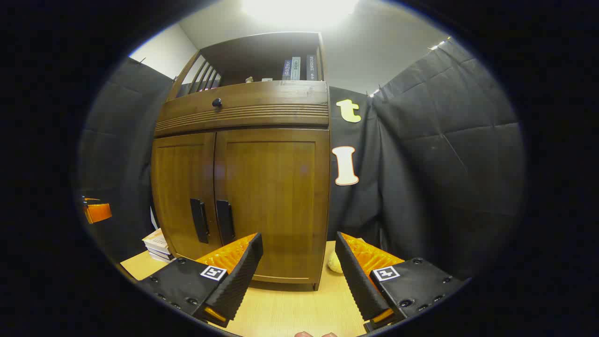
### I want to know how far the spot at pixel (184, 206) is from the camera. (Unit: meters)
0.334 meters.

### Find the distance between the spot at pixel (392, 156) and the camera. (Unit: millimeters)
It's 898 millimeters away.

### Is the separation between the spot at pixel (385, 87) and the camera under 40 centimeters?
No.

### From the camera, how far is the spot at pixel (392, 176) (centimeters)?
It's roughly 88.0 centimeters from the lens.

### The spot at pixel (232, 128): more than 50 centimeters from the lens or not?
No.

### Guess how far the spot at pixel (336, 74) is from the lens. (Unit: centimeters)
I'd estimate 113.6 centimeters.

